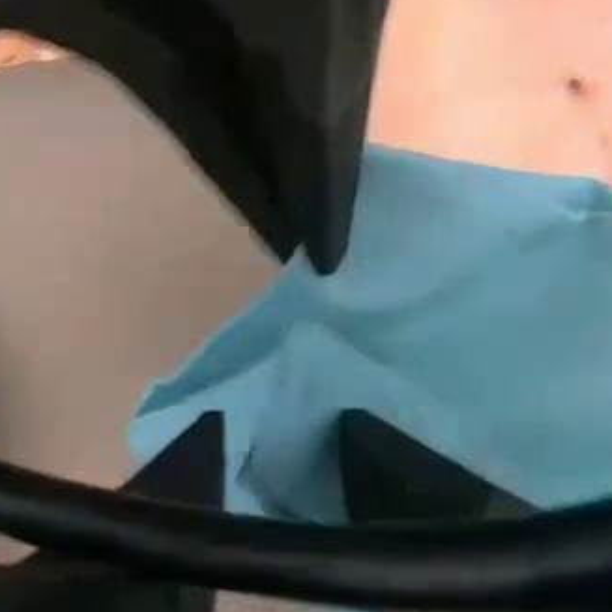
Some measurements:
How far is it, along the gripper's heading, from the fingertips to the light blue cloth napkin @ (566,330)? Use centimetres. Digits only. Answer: 4.7
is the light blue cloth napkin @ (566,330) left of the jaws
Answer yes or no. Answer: no
